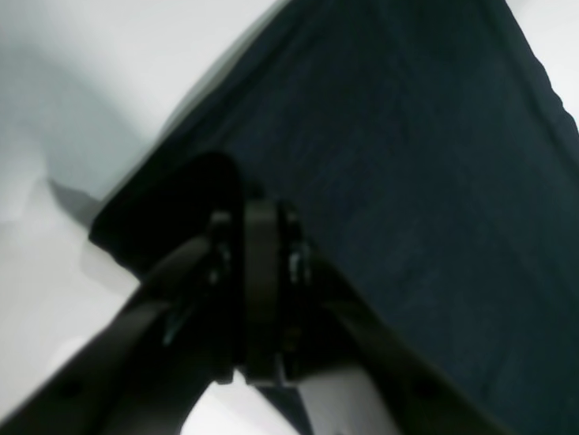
<question>camera to the T-shirt located at 448,180 distance pls</question>
<answer>30.9 cm.</answer>
<question>What's the z-distance of the surface at 376,192 from the camera?</question>
<answer>26.8 cm.</answer>
<question>I'm trying to figure out if the surface at 535,365 or the surface at 220,413 is closer to the camera. Which?</question>
<answer>The surface at 220,413.</answer>
<question>The surface at 460,248 is how far from the camera?</question>
<answer>30.4 cm.</answer>
<question>how far away is the surface at 52,230 from the camera in this shot</question>
<answer>16.4 cm.</answer>
<question>Which has the larger depth value, the surface at 551,166 or the surface at 501,281?</question>
<answer>The surface at 551,166.</answer>
<question>Any idea how far the surface at 52,230 is from the T-shirt located at 448,180?</question>
<answer>25.2 cm.</answer>
